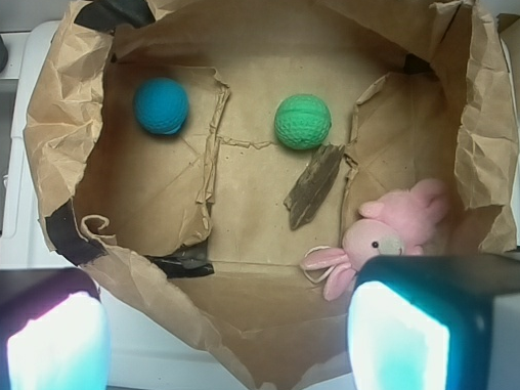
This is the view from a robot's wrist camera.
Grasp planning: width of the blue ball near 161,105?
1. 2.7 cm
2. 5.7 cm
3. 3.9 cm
3.

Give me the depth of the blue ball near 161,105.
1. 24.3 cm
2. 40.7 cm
1.

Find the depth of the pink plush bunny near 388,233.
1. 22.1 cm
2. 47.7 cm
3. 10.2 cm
1.

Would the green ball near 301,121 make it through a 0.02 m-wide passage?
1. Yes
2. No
2.

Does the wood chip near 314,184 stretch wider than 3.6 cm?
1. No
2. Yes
1.

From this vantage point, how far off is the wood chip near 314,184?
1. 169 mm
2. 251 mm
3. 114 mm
2.

